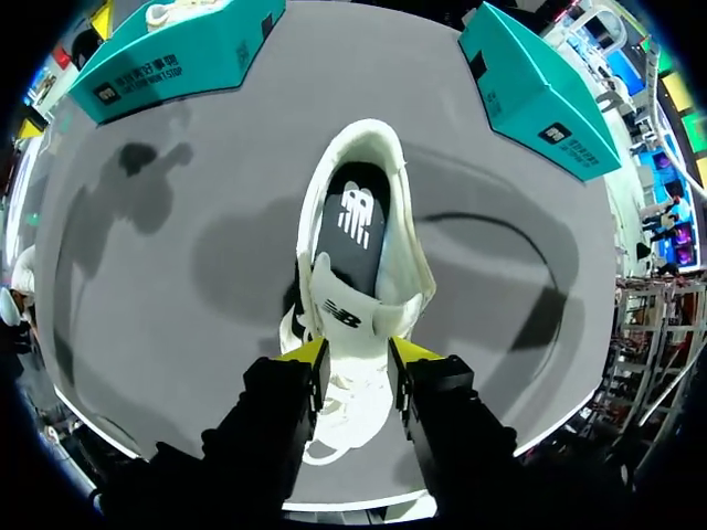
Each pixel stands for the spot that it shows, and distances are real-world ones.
Distance of the spot at pixel [189, 329] relative to the spot at pixel [227, 106]?
28.9 cm
Distance from camera: which is greater, the spot at pixel [272, 221] or the spot at pixel [498, 224]?
The spot at pixel [498, 224]
i need the depth for the spot at pixel [523, 261]
29.0 cm
How far into the scene is the spot at pixel [497, 235], counting from the camera?
28.4 cm
What's the z-distance of the spot at pixel [227, 106] from the camera?
23.5 cm
Report the depth value at the spot at pixel [189, 329].
20.5 cm
